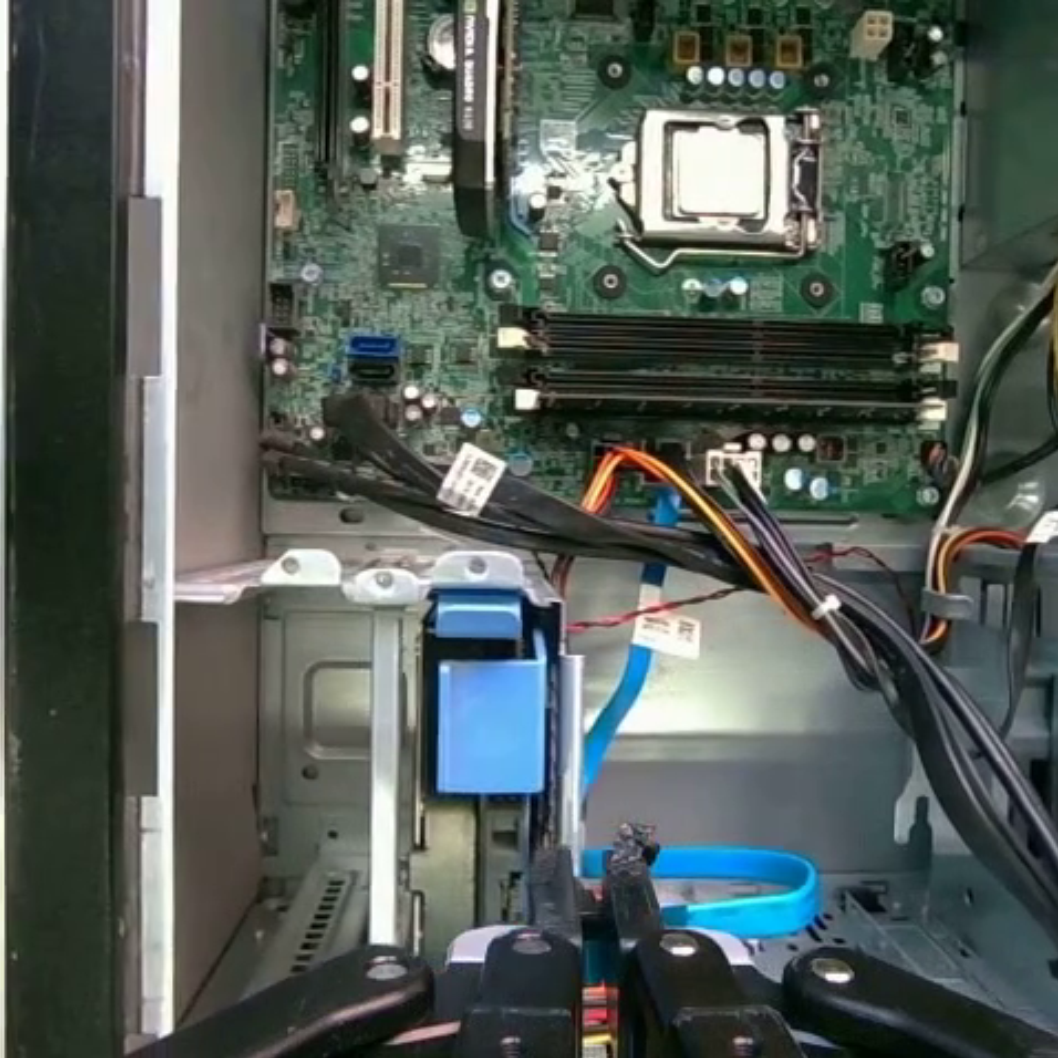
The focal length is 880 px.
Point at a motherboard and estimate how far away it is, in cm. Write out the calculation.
Position in the image: (576, 226)
Edges: (268, 257), (950, 257)
Size in the image = 950 - 268 = 682 px
True size ~ 24.4 cm
Depth = focal length * true size / size in the image = 880 * 24.4 / 682 = 31.5 cm
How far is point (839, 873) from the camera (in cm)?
33.9
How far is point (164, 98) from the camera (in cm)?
15.6
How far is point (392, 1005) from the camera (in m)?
0.099
